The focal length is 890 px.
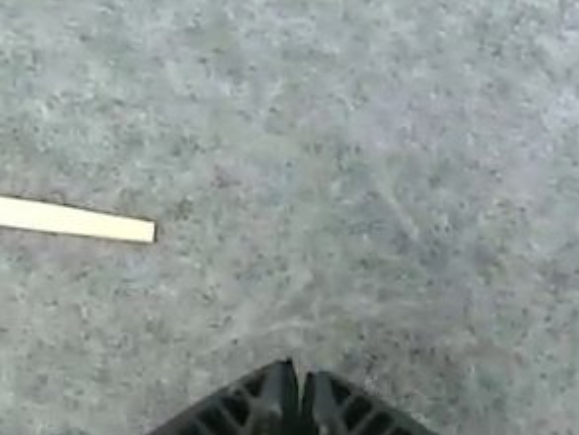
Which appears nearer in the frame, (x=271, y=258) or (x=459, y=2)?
(x=271, y=258)

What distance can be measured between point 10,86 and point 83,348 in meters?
0.059

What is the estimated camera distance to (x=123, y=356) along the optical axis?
179mm

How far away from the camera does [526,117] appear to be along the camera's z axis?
228 millimetres

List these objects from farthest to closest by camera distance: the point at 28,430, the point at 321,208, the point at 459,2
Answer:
1. the point at 459,2
2. the point at 321,208
3. the point at 28,430

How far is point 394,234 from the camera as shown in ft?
0.666

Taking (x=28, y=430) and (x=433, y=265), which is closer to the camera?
(x=28, y=430)

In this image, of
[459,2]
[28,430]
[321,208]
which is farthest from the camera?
[459,2]

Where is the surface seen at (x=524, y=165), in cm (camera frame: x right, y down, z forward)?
(6.0, -1.3, 22.2)

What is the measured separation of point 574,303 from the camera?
21.0 centimetres

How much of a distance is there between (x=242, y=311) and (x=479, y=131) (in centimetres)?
7.9

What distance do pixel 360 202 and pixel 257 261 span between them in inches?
1.14

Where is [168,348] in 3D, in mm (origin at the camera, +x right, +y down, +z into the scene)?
(-24, 26, 182)

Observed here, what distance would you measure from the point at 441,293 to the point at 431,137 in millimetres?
41

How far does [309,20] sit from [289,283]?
6.9 cm

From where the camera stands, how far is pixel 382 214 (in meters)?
0.204

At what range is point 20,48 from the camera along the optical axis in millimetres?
199

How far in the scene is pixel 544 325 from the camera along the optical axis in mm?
206

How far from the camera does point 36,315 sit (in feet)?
0.586

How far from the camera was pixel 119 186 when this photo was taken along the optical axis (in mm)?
192

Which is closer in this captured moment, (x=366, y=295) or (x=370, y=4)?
(x=366, y=295)

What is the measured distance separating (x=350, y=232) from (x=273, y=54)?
48 millimetres

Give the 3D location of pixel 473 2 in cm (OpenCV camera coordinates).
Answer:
(5.0, -5.8, 23.9)
